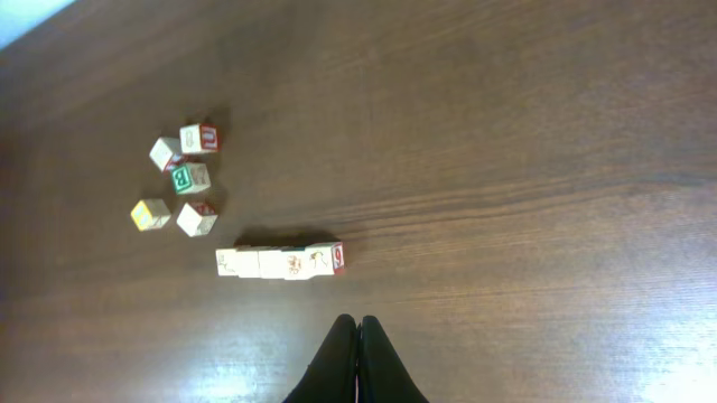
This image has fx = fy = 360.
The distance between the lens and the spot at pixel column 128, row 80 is 511 millimetres.
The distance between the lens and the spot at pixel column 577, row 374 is 317 millimetres.
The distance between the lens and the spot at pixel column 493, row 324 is 342 millimetres.
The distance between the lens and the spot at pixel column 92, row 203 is 552 millimetres.
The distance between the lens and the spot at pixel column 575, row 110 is 308 millimetres.
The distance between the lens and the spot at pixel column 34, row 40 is 587 millimetres.
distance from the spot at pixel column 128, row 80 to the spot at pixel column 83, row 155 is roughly 148 millimetres
